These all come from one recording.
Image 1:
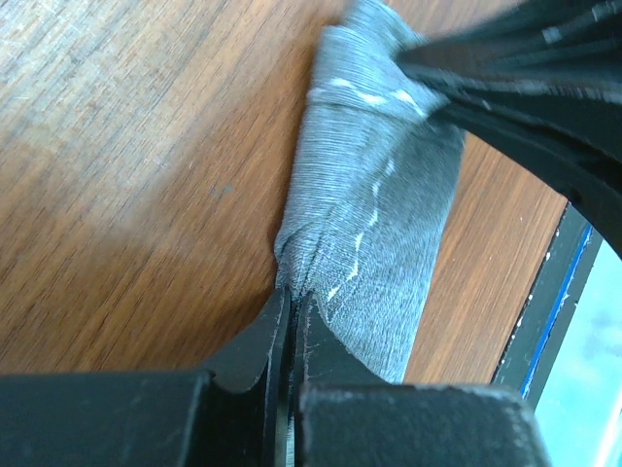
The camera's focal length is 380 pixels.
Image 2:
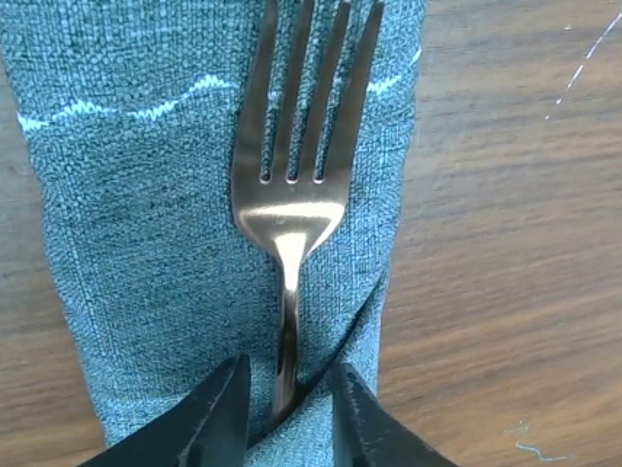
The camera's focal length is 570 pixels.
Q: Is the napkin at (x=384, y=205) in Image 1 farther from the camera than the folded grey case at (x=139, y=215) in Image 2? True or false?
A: true
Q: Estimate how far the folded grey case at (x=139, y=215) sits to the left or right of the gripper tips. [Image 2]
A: left 3.2 centimetres
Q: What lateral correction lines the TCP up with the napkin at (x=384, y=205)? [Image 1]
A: right 3.6 centimetres
